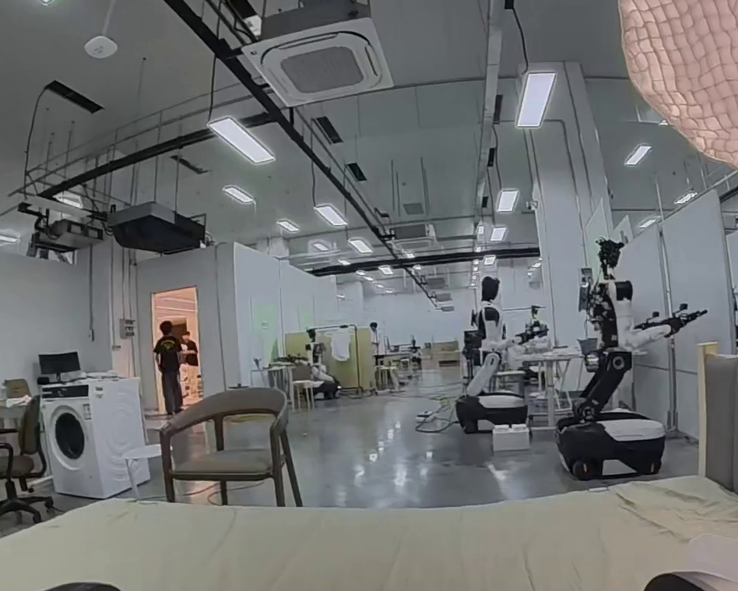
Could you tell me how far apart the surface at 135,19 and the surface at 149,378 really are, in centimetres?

~626.9 centimetres

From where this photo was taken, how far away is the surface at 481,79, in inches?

~257.0 inches

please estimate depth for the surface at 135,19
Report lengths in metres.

~4.485 metres

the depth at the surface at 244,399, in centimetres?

~224.2 centimetres

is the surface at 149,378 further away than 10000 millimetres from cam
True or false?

false

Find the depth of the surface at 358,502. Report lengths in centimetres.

~253.1 centimetres

